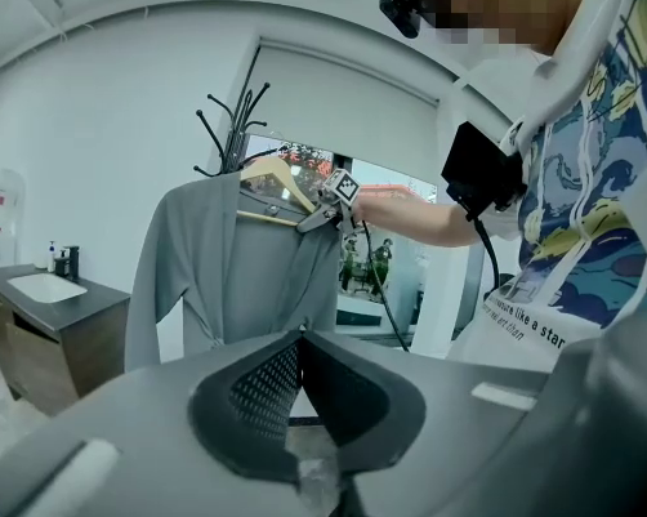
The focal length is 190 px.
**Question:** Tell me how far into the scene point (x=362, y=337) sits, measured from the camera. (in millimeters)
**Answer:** 1487 millimeters

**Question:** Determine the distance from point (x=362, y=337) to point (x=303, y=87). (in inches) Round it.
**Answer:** 73 inches

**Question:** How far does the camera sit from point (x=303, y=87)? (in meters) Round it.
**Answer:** 1.01 meters

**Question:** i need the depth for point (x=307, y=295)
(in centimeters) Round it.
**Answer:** 51 centimeters

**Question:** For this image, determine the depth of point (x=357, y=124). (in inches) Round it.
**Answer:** 45 inches

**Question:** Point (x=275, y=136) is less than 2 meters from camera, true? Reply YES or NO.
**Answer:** YES

